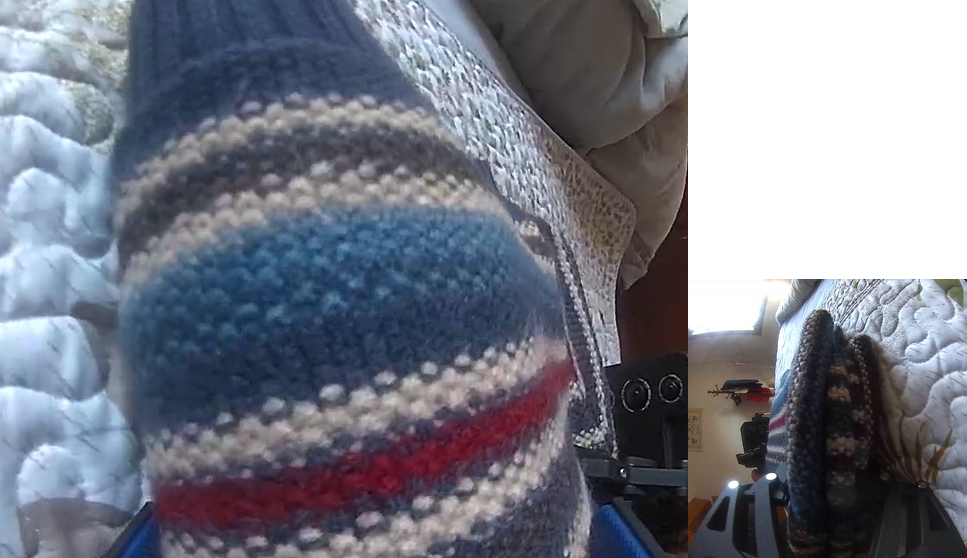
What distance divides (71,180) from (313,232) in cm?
7.2

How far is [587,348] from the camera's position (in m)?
0.24

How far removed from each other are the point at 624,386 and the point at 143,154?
31.7 centimetres

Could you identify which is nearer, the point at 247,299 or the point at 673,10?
the point at 247,299

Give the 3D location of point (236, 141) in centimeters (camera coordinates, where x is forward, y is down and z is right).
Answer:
(8.6, -2.4, -1.9)

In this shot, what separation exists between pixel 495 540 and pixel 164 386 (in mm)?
59

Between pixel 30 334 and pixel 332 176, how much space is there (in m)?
0.07

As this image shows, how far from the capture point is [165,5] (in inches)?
4.31

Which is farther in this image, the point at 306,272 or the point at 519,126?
the point at 519,126

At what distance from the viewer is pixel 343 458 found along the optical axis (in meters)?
0.07

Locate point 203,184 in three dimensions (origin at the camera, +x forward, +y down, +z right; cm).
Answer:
(8.6, -1.7, -2.4)

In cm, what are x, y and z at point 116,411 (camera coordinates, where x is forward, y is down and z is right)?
(10.7, 2.8, -5.2)

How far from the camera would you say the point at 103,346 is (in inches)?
4.32

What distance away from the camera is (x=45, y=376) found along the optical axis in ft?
0.31

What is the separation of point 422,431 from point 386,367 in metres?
0.01

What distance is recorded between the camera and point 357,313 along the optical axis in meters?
0.07

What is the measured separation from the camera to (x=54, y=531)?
0.275 feet

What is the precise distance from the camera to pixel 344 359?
7.5 cm

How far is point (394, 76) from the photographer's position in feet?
0.34

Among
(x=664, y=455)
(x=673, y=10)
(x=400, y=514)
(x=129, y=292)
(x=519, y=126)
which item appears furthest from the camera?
(x=673, y=10)

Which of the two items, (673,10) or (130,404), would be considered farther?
(673,10)

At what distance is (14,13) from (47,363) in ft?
0.31

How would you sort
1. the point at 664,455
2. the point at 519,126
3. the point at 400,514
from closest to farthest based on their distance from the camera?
1. the point at 400,514
2. the point at 664,455
3. the point at 519,126
